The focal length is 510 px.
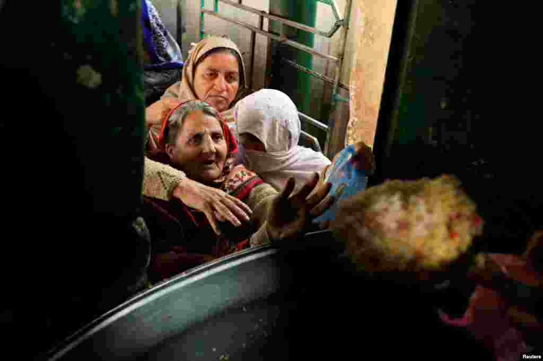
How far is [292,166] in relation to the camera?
211 centimetres

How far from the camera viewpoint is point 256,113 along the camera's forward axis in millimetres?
2061

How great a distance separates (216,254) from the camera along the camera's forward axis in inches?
63.7

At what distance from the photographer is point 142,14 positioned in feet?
9.41

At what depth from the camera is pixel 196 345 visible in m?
0.91

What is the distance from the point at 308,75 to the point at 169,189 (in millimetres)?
1839

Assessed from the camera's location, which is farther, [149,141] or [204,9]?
[204,9]

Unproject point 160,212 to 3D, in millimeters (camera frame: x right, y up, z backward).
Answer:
(-353, -102, -1622)

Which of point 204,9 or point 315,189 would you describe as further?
point 204,9

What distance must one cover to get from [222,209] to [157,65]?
5.76ft

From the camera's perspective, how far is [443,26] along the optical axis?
84cm

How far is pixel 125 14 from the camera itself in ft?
2.21

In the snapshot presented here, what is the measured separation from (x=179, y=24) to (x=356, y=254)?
131 inches

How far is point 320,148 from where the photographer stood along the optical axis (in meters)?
2.82

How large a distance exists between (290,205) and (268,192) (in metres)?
0.52

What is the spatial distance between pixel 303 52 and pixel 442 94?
2390 mm

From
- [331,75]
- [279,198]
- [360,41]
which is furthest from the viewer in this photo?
[331,75]

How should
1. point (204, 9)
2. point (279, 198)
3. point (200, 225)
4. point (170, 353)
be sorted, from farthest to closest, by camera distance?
point (204, 9) → point (200, 225) → point (279, 198) → point (170, 353)

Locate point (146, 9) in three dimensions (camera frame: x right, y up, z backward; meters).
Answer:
(-0.71, 0.97, -2.89)

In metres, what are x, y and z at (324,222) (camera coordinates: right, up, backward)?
(0.14, -0.11, -1.31)

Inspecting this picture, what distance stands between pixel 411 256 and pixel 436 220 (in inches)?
2.4

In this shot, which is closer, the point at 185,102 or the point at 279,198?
the point at 279,198

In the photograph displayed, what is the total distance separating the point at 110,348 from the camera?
0.77m
